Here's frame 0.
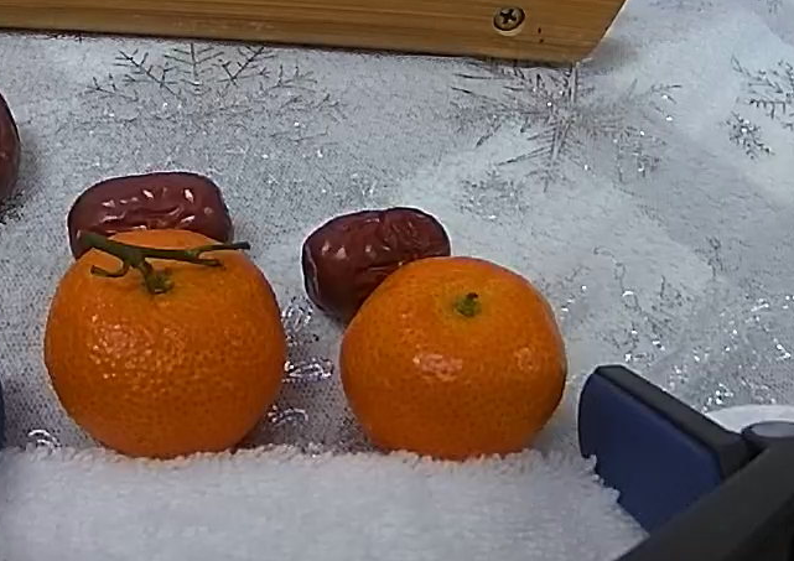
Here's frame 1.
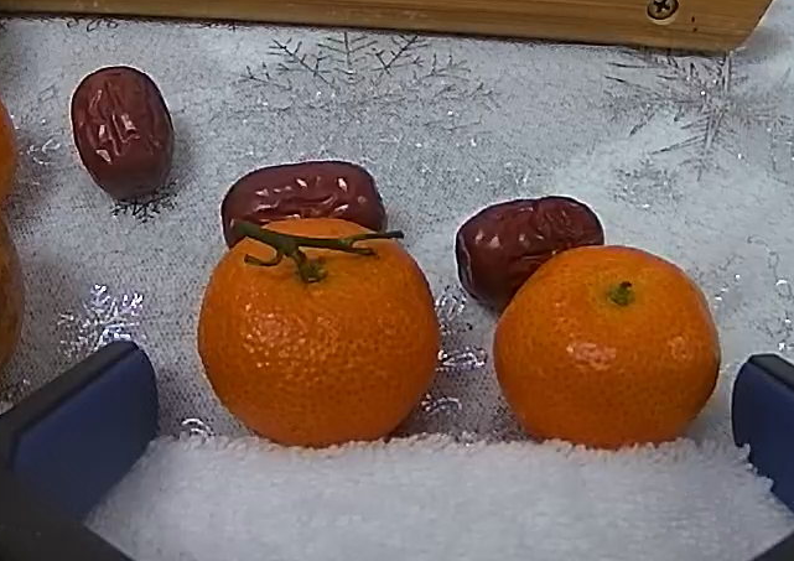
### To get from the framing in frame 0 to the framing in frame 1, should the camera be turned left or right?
left

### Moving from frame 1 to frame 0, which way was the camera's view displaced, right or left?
right

